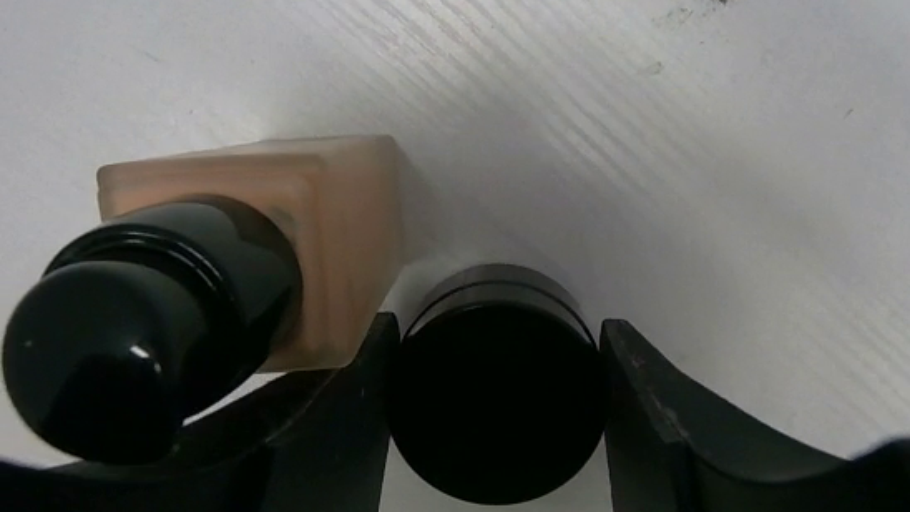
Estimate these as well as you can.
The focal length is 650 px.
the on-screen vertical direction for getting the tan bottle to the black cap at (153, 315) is down
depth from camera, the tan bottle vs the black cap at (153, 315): farther
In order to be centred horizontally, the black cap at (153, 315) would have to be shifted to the right.
